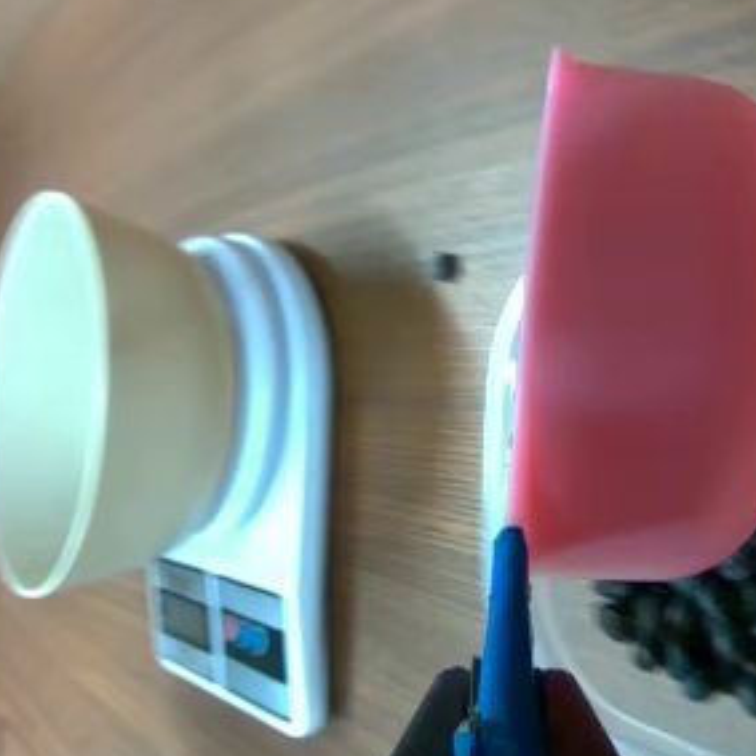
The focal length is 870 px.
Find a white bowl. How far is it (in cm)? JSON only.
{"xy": [105, 345], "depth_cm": 29.8}
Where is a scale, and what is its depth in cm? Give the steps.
Position in the image: (236, 581)
Endpoints: (236, 705), (244, 235)
Apparent size = sqrt((244 - 236)^2 + (705 - 235)^2) = 470 px
Actual size: about 21.5 cm
Depth = focal length * actual size / apparent size = 870 * 21.5 / 470 = 39.8 cm
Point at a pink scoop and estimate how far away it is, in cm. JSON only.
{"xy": [669, 276], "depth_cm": 10.6}
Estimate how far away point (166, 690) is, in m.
0.495
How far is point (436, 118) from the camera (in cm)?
33.6
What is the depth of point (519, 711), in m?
0.073
